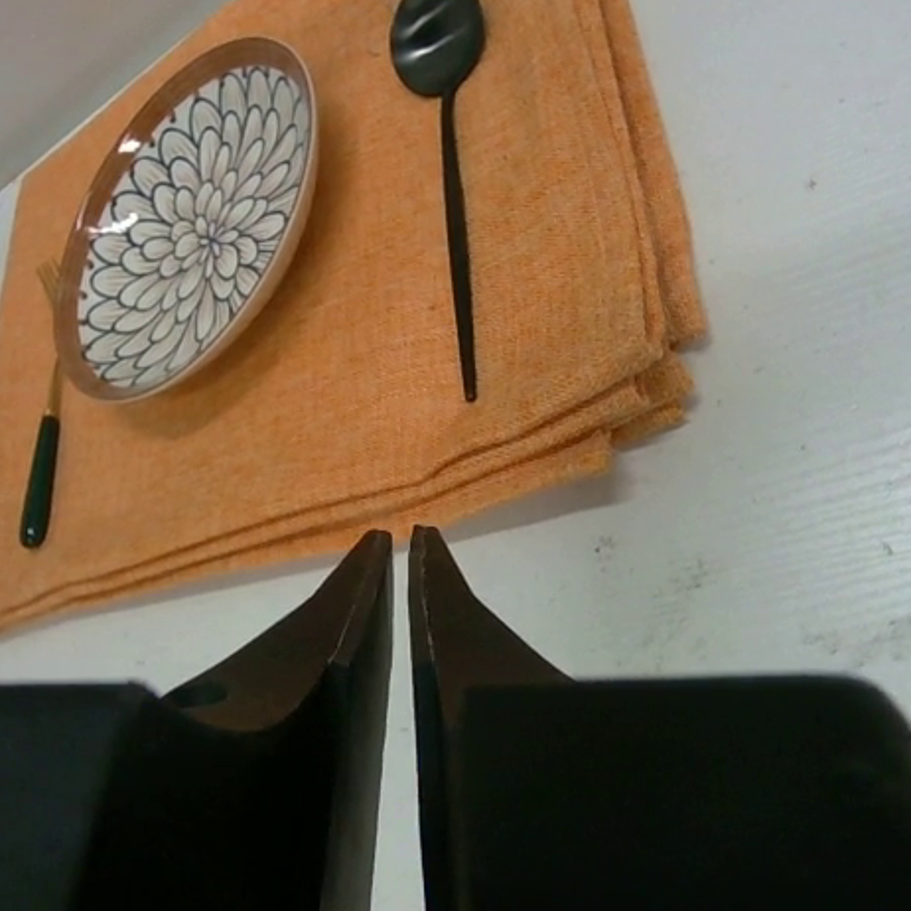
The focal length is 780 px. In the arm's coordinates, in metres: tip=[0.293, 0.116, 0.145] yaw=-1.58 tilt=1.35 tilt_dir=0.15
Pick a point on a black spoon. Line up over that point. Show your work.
Black spoon: at (436, 30)
Spot straight below the gripper: (649, 638)
Offset right in the image ≈ -0.045 m
Offset up in the image ≈ 0.263 m
Image right, in the arm's axes = (cos(yaw), sin(yaw)) = (cos(-1.58), sin(-1.58)) = (-0.009, -1.000)
Image up, in the arm's axes = (-sin(yaw), cos(yaw)) = (1.000, -0.009)
Move = offset right × image right + offset up × image up = -0.045 × (-0.009, -1.000) + 0.263 × (1.000, -0.009) = (0.263, 0.043) m
Goal = tip + move = (0.293, 0.116) + (0.263, 0.043) = (0.556, 0.159) m
Length of the move = √(0.263² + 0.043²) = 0.266 m
Lined up to begin with (within 0.02 m)? 0.266 ≥ 0.02, so no
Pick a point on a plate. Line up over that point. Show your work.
Plate: at (182, 241)
Spot straight below the gripper: (649, 638)
Offset right in the image ≈ -0.229 m
Offset up in the image ≈ 0.244 m
Image right, in the arm's axes = (cos(yaw), sin(yaw)) = (cos(-1.58), sin(-1.58)) = (-0.009, -1.000)
Image up, in the arm's axes = (-sin(yaw), cos(yaw)) = (1.000, -0.009)
Move = offset right × image right + offset up × image up = -0.229 × (-0.009, -1.000) + 0.244 × (1.000, -0.009) = (0.246, 0.227) m
Goal = tip + move = (0.293, 0.116) + (0.246, 0.227) = (0.539, 0.343) m
Length of the move = √(0.246² + 0.227²) = 0.335 m
Lined up to begin with (within 0.02 m)? 0.335 ≥ 0.02, so no
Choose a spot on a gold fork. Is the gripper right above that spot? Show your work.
Gold fork: at (34, 527)
Spot straight below the gripper: (649, 638)
Offset right in the image ≈ -0.337 m
Offset up in the image ≈ 0.097 m
Image right, in the arm's axes = (cos(yaw), sin(yaw)) = (cos(-1.58), sin(-1.58)) = (-0.009, -1.000)
Image up, in the arm's axes = (-sin(yaw), cos(yaw)) = (1.000, -0.009)
Move = offset right × image right + offset up × image up = -0.337 × (-0.009, -1.000) + 0.097 × (1.000, -0.009) = (0.100, 0.336) m
Goal = tip + move = (0.293, 0.116) + (0.100, 0.336) = (0.393, 0.452) m
Length of the move = √(0.100² + 0.336²) = 0.351 m
Lined up (within 0.02 m)? 0.351 ≥ 0.02, so no
